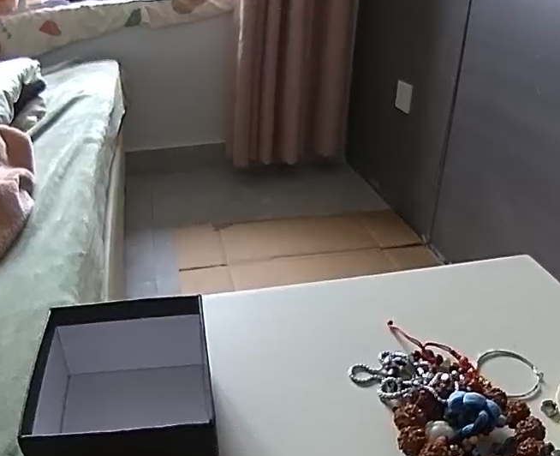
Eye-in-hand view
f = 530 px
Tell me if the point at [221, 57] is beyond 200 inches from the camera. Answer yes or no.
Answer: No
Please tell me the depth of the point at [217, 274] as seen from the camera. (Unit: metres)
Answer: Approx. 1.320 metres
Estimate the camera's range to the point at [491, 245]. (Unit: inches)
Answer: Approx. 45.3 inches
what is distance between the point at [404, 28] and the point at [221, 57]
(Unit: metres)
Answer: Approx. 0.647 metres
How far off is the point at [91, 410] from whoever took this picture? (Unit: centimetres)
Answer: Approx. 31.9 centimetres
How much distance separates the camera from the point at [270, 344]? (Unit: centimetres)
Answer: Approx. 38.9 centimetres
